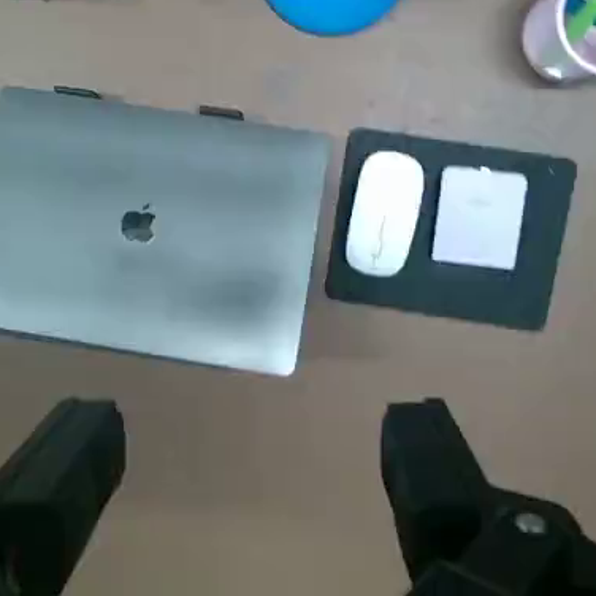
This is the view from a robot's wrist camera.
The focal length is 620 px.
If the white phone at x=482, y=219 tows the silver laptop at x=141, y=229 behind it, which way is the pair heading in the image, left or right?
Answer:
right
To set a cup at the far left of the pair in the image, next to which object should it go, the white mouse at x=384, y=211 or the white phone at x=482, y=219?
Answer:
the white mouse
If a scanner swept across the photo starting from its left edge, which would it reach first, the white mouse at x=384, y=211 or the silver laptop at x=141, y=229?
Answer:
the silver laptop
